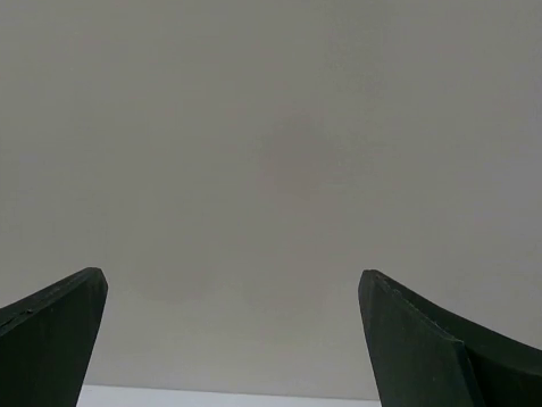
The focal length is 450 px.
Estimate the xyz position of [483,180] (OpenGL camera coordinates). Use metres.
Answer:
(0.208, 0.022, -0.447)

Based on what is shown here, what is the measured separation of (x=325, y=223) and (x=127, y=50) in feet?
0.836

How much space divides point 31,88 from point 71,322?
1.152 feet

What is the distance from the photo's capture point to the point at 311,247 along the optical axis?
1.622 ft

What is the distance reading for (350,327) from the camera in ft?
1.861

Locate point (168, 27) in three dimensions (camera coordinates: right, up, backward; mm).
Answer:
(-85, 146, -371)

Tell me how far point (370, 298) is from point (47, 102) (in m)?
0.378

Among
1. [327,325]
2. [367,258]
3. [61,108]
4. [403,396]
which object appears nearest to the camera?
[403,396]

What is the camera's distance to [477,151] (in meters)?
0.430

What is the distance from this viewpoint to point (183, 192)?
457 millimetres

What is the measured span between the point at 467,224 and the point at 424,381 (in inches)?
16.45

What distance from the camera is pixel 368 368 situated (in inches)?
24.16

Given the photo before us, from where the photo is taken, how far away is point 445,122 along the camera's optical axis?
1.361ft

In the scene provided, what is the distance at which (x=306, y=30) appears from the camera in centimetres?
37.3

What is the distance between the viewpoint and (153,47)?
379 mm

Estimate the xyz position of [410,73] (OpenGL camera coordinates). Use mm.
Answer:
(119, 111, -392)

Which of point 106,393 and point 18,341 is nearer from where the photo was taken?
point 18,341

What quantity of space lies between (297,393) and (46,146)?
47.9cm

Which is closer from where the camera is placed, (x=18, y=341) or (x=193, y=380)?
(x=18, y=341)

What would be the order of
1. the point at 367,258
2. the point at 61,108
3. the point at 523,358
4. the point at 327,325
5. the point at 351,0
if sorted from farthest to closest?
1. the point at 327,325
2. the point at 367,258
3. the point at 61,108
4. the point at 351,0
5. the point at 523,358

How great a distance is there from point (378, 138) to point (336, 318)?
0.811ft

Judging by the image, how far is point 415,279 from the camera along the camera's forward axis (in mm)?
519

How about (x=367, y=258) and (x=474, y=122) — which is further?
(x=367, y=258)
